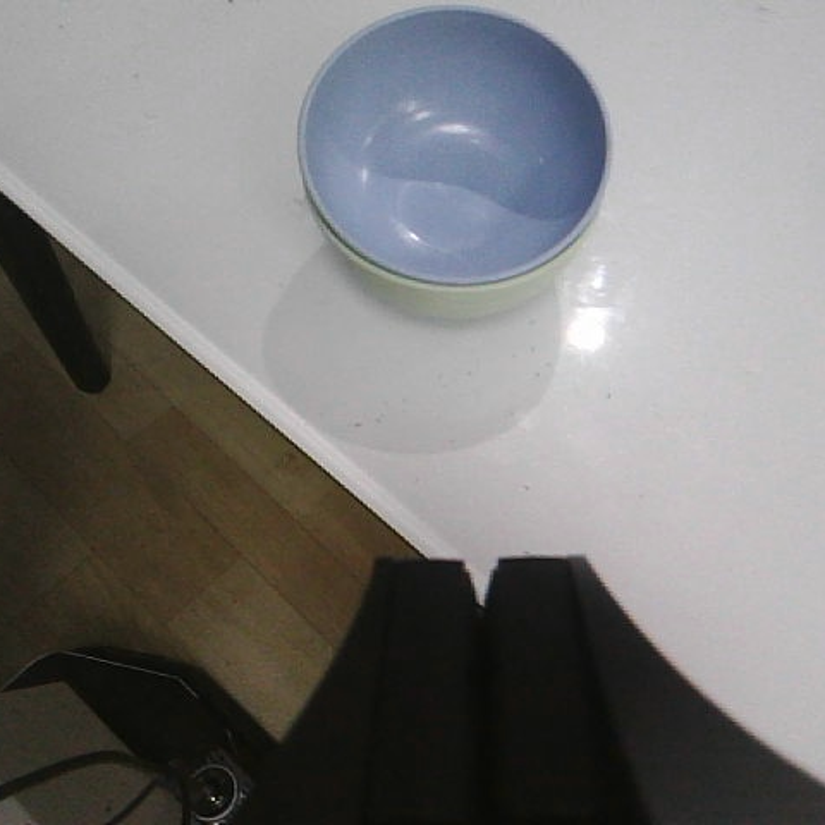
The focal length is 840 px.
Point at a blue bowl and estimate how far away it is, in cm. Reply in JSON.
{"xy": [454, 133], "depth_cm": 42.6}
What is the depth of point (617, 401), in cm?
39.2
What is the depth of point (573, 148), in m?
0.394
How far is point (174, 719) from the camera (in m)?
0.918
